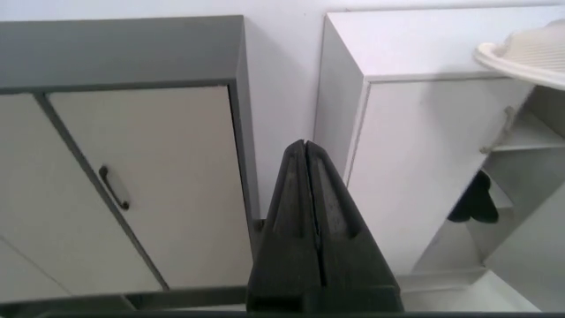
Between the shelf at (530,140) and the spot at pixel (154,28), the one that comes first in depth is the spot at pixel (154,28).
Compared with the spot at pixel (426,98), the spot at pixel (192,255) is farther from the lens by 23.7cm.
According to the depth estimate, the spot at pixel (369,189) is 51.6cm from the camera.
